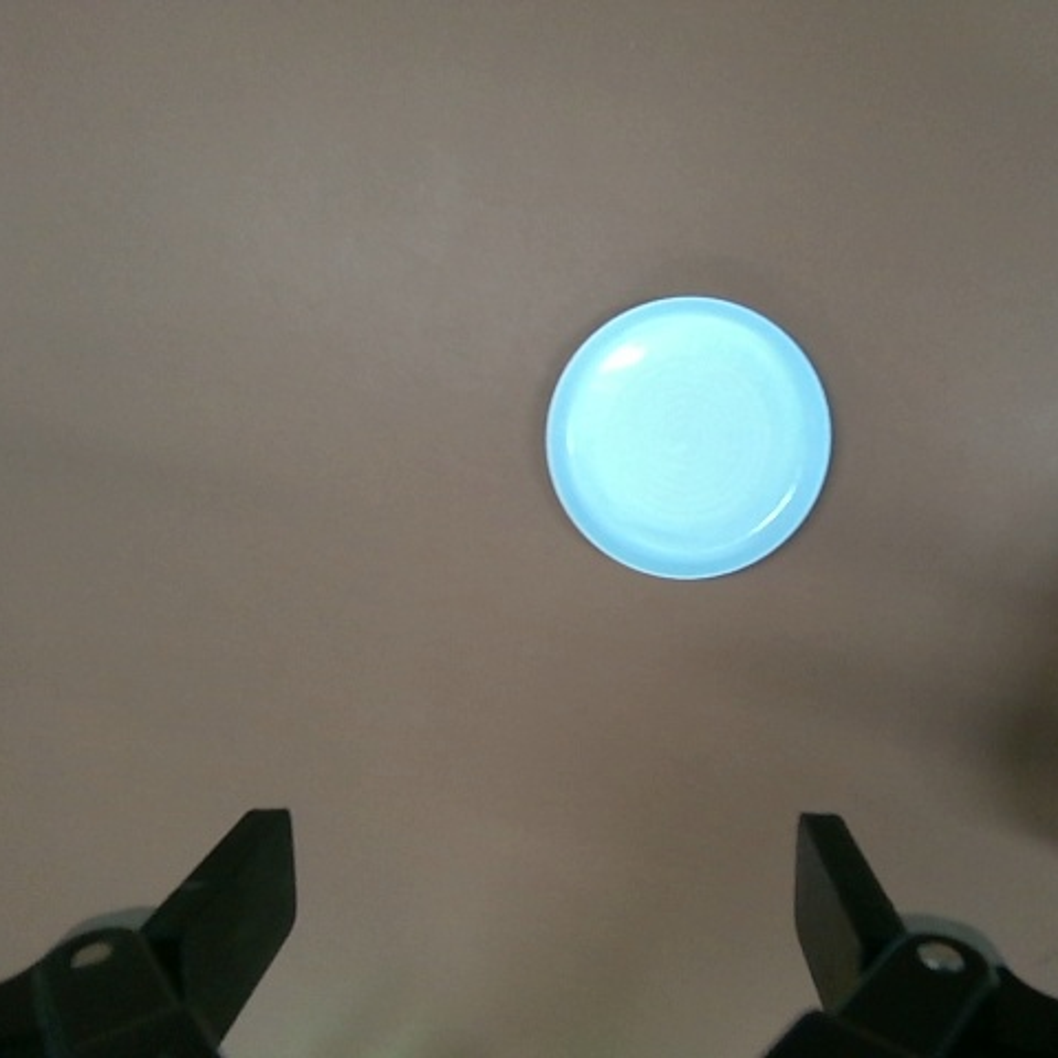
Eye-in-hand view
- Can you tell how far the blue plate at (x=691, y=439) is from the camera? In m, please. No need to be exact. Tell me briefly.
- The blue plate at (x=691, y=439) is at a depth of 0.58 meters.
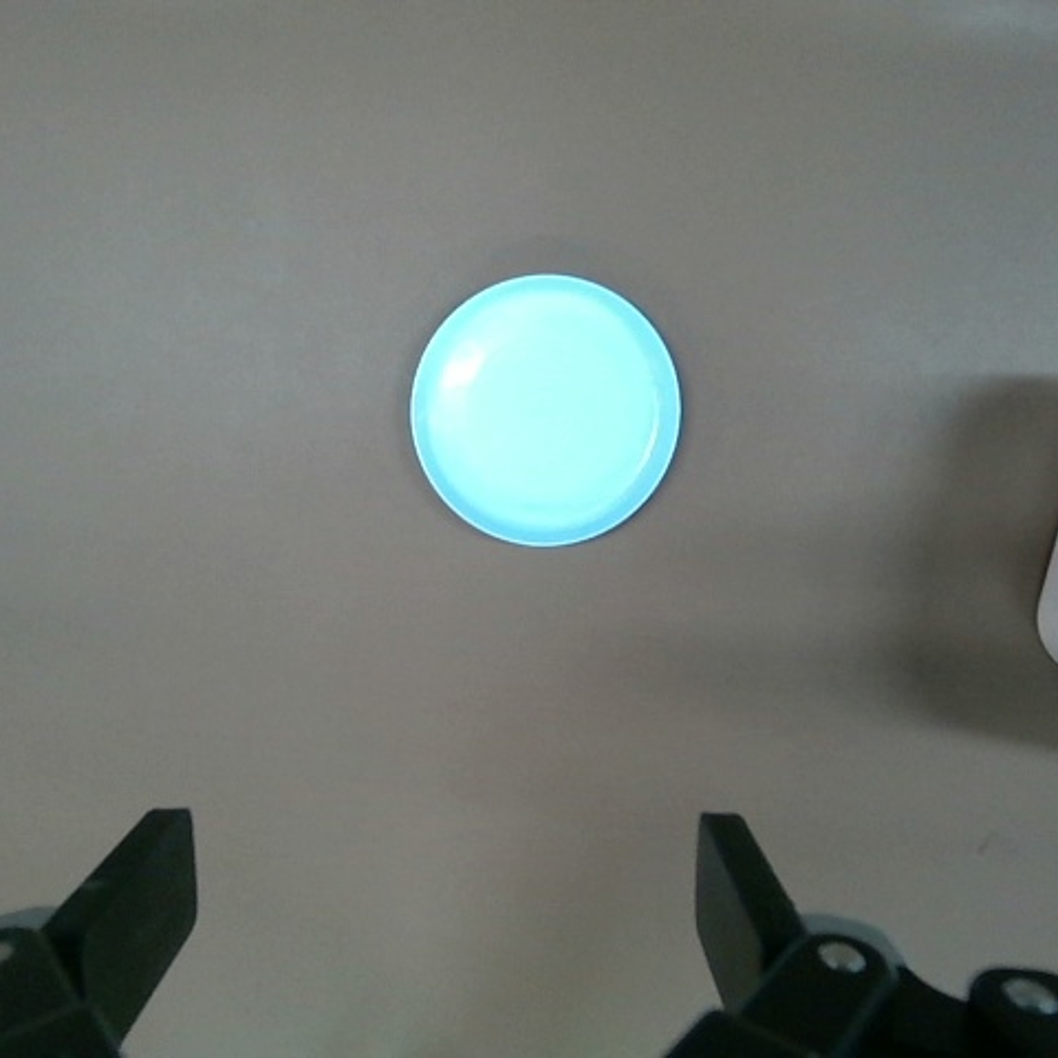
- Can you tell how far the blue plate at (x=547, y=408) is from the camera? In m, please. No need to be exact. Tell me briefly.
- The blue plate at (x=547, y=408) is at a depth of 0.60 meters.
